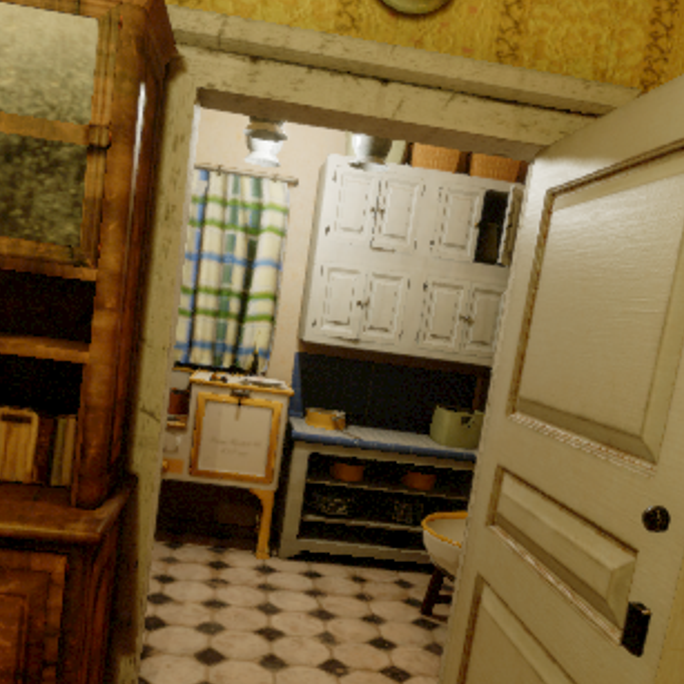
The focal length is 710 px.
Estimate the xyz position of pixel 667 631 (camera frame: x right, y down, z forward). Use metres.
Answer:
(0.61, 0.55, 1.32)

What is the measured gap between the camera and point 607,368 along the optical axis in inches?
67.5

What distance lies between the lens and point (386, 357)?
497 centimetres

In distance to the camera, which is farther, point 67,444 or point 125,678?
point 125,678

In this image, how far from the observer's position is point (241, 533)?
4.69 metres

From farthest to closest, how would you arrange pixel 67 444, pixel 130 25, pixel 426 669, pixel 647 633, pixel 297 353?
pixel 297 353
pixel 426 669
pixel 67 444
pixel 130 25
pixel 647 633

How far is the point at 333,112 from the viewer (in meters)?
2.23

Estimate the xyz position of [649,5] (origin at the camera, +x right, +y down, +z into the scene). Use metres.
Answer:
(0.92, -1.00, 2.36)

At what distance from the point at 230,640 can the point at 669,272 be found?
2487 millimetres

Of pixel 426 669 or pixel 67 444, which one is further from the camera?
pixel 426 669

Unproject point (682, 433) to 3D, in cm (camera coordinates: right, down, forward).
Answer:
(65, 18, 139)

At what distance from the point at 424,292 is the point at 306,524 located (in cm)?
170

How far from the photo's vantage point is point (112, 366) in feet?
5.77

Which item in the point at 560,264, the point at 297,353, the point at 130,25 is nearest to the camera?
the point at 130,25

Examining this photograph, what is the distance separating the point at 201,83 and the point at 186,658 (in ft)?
7.35

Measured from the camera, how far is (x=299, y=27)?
2.14 metres

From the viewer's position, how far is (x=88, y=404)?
173 centimetres

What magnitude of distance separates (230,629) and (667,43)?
2866 millimetres

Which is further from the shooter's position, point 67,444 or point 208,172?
point 208,172

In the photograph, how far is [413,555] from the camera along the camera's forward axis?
441 centimetres

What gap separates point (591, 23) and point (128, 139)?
1477 millimetres

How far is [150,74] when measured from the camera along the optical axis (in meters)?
1.87

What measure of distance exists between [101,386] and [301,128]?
344 centimetres
